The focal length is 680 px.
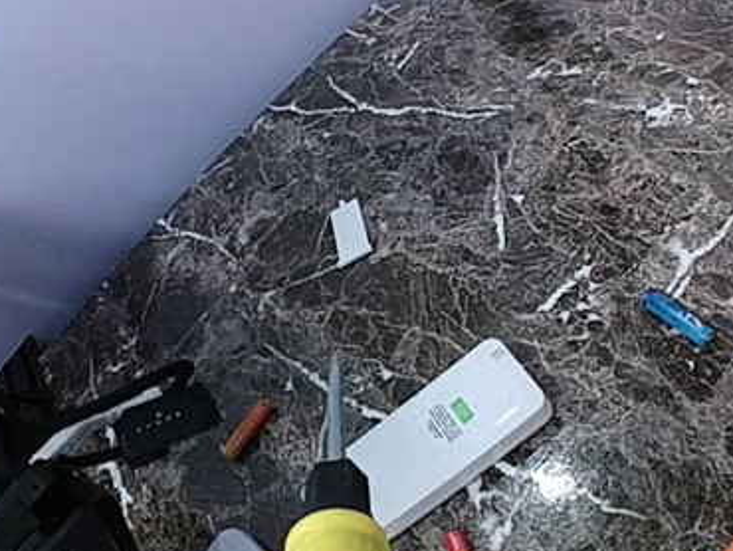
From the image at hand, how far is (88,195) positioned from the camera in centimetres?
65.6

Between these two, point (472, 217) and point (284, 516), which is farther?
point (472, 217)

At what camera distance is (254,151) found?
638mm

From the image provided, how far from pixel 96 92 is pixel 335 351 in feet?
1.293

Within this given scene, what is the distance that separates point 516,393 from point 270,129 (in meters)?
0.415

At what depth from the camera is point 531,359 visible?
34.8 centimetres

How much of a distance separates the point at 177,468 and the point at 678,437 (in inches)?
12.46

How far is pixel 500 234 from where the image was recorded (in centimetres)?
41.3

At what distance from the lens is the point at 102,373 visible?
0.552 meters

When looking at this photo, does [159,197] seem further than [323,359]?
Yes

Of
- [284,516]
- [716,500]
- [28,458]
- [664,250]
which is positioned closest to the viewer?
[716,500]

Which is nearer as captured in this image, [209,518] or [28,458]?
[28,458]

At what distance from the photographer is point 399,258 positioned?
0.447 meters

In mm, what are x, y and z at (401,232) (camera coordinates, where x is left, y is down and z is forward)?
(-24, -29, 461)

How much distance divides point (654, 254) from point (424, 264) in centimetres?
14.7

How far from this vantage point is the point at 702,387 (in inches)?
11.41

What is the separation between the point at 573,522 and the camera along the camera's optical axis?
11.19 inches

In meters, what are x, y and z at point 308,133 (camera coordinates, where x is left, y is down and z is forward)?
(0.052, -0.129, 0.606)

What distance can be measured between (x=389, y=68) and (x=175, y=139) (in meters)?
0.243

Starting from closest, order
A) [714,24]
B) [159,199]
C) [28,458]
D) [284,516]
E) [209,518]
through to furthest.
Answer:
[28,458]
[284,516]
[209,518]
[714,24]
[159,199]

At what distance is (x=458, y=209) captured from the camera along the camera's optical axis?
44.5 centimetres

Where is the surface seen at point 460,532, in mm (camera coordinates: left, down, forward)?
(-45, 120, 302)
